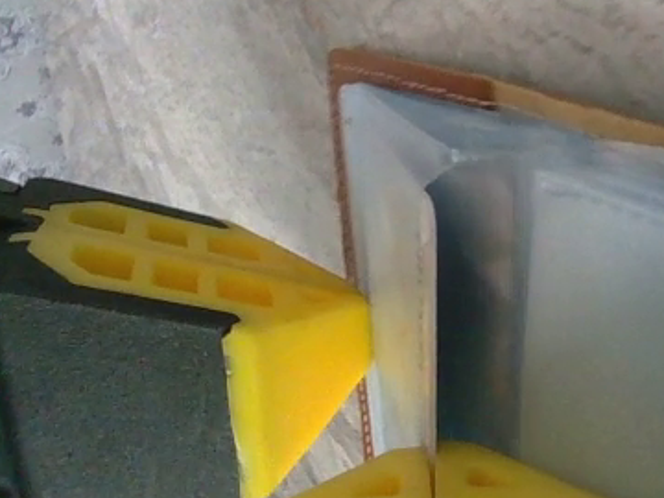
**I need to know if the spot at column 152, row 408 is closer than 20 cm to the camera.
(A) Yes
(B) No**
A

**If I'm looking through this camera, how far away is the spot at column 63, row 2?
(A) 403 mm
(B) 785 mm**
A

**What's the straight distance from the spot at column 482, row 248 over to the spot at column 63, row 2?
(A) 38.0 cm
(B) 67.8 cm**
A

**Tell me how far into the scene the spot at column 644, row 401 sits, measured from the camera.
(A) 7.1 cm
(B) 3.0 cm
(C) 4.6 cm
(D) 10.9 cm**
A

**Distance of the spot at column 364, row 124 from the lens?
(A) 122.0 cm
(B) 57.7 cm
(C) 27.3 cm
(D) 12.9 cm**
D

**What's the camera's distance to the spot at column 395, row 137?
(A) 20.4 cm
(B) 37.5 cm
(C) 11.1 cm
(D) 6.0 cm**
C

